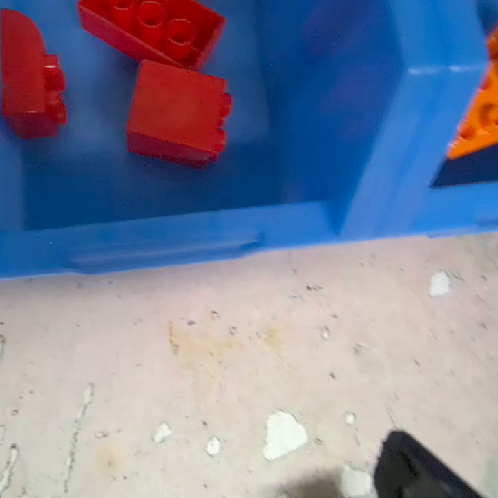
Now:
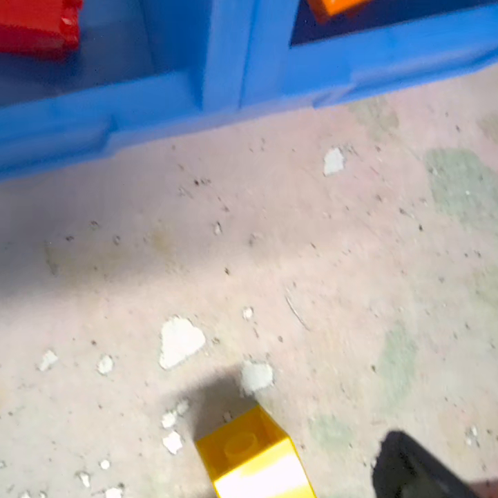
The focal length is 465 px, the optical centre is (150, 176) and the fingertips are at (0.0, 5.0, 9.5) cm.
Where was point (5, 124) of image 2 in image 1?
[171, 229]
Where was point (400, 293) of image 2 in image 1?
out of view
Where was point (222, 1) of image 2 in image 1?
[375, 162]
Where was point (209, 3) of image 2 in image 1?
[364, 160]
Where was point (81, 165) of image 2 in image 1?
[213, 262]
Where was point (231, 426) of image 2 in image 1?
out of view
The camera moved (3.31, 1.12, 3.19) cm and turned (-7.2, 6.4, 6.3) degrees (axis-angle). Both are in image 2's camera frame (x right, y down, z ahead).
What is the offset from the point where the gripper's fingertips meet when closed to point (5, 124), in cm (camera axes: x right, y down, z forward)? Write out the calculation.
In image 1: (171, 229)
Lens distortion: small
Corrected for the turn = (171, 229) rotated by (7.2, -6.4, -6.3) degrees = (122, 171)
Parallax in x = 122 - 5 = 117 px
Pixels from centre = 122 - 150 = -28 px
Depth = (focal length * move right - pixels from centre * move ahead) / parallax = (465 * 3.31 - (-28) * 3.19) / 117 = (1539.15 - (-89.32)) / 117 = 1628.47 / 117 = 13.9 cm
Right of the camera ~ -4.3 cm
Down from the camera ~ -1.4 cm
From the fingertips = (right, down, depth) - fingertips = (-4.3, -1.4, 13.9) - (0.0, 5.0, 9.5) = (-4.3, -6.4, 4.4) cm
Between the fingers? no
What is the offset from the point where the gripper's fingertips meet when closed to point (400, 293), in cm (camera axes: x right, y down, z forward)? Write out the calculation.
In image 1: out of view, so can't triangulate
Depth ~ 20.4 cm
Right of the camera ~ 11.0 cm
Down from the camera ~ 4.8 cm
From the fingertips = (right, down, depth) - fingertips = (11.0, 4.8, 20.4) - (0.0, 5.0, 9.5) = (11.0, -0.2, 10.9) cm
Between the fingers? no
